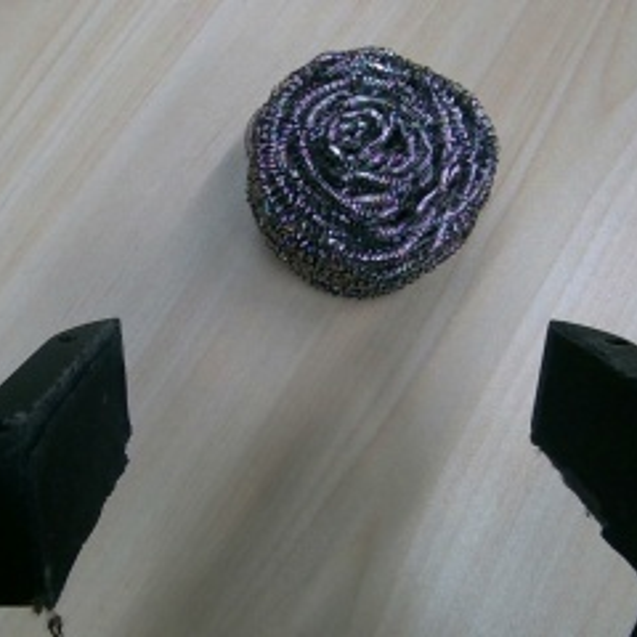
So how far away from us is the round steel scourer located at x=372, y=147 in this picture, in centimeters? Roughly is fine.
About 13 centimeters from the camera.
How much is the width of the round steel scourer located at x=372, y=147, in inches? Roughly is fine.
That'd be about 2 inches.
